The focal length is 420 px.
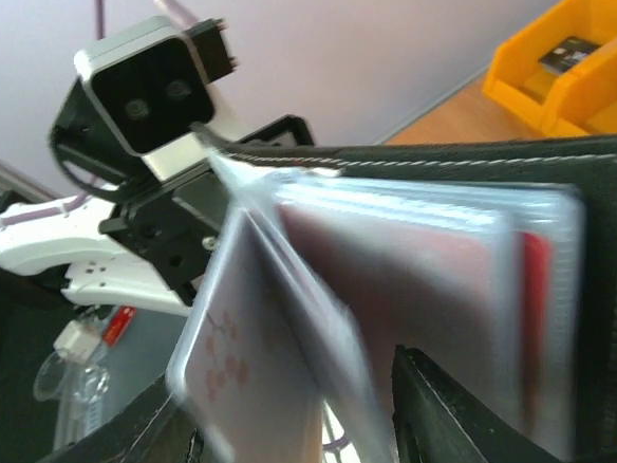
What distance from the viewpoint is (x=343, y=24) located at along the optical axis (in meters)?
0.615

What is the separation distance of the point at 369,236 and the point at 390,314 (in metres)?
0.022

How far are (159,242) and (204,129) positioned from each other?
0.060m

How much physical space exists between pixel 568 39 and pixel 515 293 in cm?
66.3

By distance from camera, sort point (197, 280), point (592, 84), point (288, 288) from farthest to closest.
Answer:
point (592, 84) > point (197, 280) > point (288, 288)

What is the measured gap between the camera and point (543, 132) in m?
0.527

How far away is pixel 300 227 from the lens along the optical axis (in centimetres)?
9.9

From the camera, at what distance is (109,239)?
0.338 metres

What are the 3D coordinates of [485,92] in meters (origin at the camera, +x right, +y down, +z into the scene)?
(0.261, -0.205, 0.609)

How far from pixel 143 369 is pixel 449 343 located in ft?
2.514

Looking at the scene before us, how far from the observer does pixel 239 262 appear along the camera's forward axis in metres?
0.090

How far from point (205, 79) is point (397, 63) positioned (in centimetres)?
59.1

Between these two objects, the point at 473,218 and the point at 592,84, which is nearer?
the point at 473,218

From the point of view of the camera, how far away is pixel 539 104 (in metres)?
0.527

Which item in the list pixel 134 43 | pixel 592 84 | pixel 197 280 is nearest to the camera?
pixel 134 43

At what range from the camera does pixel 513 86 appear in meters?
0.604

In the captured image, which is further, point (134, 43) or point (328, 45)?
point (328, 45)

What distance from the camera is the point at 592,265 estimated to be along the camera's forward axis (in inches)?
2.87

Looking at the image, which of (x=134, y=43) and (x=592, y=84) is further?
(x=592, y=84)

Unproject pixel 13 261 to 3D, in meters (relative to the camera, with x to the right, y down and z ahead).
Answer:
(-0.293, 0.030, 0.404)

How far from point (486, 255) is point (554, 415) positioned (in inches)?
1.81

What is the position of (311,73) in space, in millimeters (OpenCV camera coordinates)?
(4, -252, 657)

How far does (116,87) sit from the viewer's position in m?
0.155
